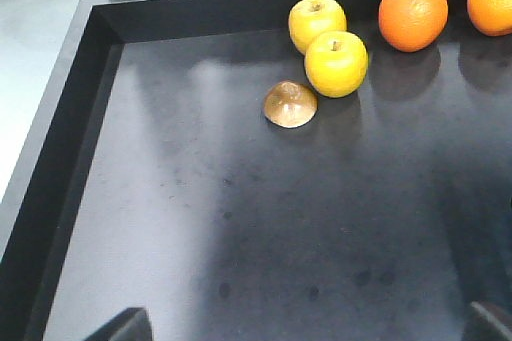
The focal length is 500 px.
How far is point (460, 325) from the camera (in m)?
0.467
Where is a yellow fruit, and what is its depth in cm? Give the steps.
Location: (336, 58)
Opposite edges: (336, 31), (336, 97)
Span in pixels = 97 − 31 = 66 px
Physical span ≈ 8.1 cm
Distance from the camera = focal length × physical span ÷ span in pixels = 500 × 8.1 ÷ 66 = 61.4 cm
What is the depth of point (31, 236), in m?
0.521
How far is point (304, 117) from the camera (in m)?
0.627
